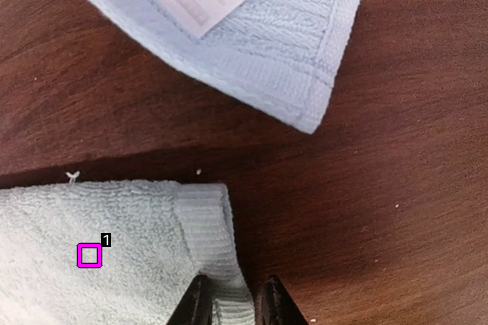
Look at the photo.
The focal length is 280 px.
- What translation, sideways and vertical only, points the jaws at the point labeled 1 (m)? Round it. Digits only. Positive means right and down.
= [-0.06, -0.01]
